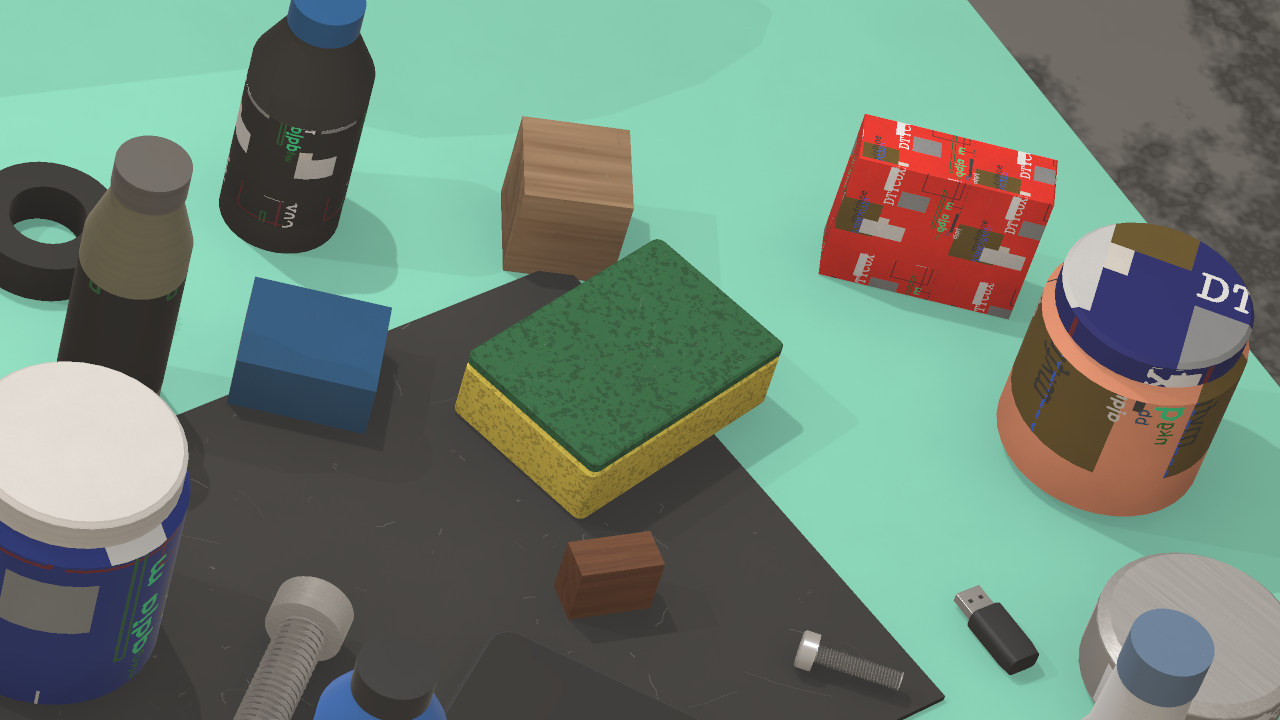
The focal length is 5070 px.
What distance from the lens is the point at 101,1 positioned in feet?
7.137

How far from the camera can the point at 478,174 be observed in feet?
7.069

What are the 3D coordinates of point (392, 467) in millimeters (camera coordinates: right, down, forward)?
(-99, 43, 2028)

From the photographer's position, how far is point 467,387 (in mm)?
2040

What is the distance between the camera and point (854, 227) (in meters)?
2.136

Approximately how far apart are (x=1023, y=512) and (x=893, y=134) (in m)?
0.168

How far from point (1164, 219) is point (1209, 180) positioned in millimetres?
58

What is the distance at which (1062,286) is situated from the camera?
6.730 feet

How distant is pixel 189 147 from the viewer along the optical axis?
83.77 inches

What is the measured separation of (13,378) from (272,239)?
9.46 inches

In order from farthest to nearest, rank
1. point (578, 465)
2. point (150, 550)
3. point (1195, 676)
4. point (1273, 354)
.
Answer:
point (1273, 354) > point (578, 465) > point (150, 550) > point (1195, 676)

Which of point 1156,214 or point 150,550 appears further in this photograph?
point 1156,214

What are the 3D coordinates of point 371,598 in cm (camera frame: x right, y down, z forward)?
(-10.5, 9.3, 197.9)

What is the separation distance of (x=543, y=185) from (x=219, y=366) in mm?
156

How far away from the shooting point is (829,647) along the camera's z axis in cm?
201.4

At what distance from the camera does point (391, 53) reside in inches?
86.34

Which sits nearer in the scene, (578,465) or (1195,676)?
(1195,676)
